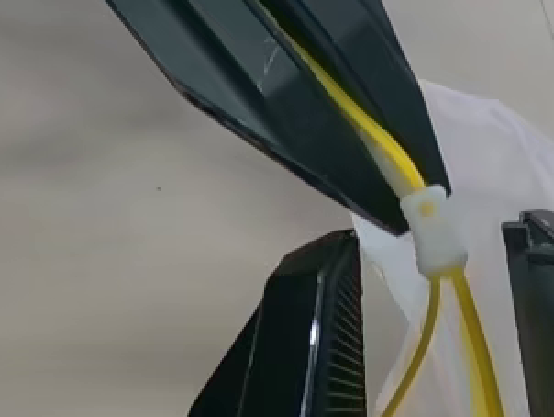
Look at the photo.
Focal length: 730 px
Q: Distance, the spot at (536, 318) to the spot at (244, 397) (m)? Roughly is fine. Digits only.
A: 0.03
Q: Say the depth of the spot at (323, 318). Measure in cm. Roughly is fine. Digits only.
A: 7
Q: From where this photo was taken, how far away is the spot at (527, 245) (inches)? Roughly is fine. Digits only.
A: 3
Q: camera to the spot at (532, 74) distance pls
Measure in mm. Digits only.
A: 284
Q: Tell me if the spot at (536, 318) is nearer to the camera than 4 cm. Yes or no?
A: no
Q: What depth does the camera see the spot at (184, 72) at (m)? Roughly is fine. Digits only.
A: 0.11
